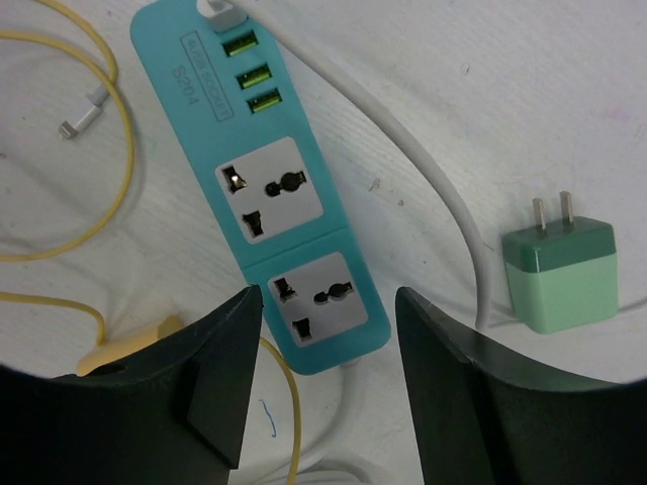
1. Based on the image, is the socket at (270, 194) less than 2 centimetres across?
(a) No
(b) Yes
a
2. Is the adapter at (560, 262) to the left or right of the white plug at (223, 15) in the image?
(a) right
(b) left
a
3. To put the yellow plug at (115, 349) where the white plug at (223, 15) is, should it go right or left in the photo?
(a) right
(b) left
a
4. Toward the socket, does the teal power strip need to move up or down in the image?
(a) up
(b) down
b
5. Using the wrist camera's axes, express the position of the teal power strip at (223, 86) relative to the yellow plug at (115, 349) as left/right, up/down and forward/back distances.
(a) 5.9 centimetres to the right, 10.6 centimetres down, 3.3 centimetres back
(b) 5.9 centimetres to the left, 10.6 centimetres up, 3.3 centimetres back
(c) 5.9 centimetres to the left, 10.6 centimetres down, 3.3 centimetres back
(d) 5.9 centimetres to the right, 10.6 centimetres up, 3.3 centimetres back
d
